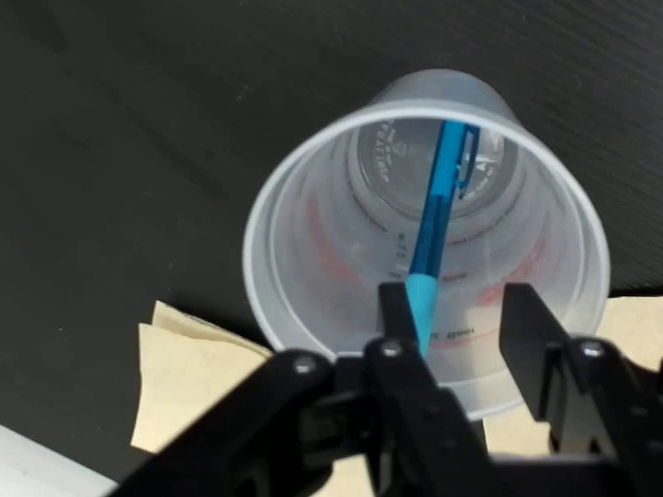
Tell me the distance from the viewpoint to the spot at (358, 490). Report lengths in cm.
35.0
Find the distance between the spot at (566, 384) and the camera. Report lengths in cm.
12.1
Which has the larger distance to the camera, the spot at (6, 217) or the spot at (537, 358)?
spot at (6, 217)
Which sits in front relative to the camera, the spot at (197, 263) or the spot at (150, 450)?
spot at (197, 263)
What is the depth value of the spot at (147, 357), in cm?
33.3
